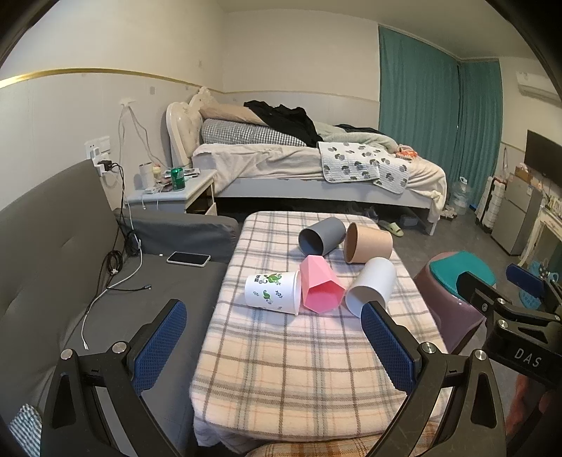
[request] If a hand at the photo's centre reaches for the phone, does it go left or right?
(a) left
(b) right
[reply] a
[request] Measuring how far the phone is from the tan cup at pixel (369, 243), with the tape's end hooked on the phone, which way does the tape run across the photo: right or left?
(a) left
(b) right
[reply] b
